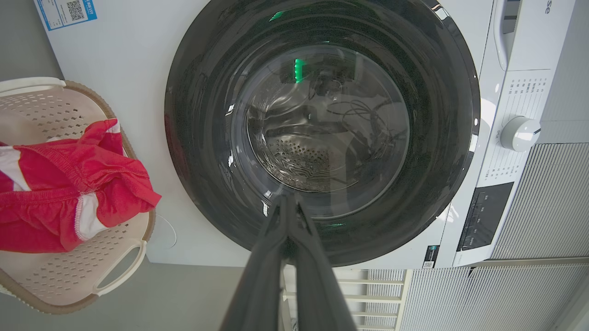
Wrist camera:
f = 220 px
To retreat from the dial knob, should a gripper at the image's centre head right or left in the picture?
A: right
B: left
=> B
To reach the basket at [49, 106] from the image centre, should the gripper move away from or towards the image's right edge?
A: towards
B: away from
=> B
